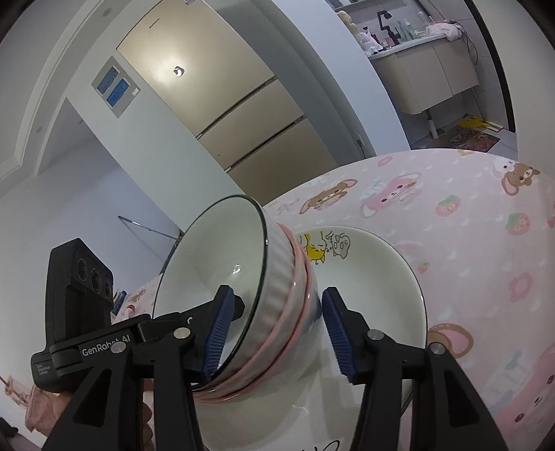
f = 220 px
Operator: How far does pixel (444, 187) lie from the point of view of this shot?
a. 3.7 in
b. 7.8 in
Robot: b. 7.8 in
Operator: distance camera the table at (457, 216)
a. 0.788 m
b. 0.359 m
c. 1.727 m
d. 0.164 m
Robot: d. 0.164 m
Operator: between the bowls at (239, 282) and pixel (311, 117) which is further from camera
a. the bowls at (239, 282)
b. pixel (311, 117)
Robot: b. pixel (311, 117)
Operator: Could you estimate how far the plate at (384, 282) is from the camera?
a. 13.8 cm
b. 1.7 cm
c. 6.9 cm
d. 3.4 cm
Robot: a. 13.8 cm
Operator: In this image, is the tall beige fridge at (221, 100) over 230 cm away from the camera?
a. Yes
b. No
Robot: b. No
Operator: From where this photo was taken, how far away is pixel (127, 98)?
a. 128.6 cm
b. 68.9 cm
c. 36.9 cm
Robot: a. 128.6 cm
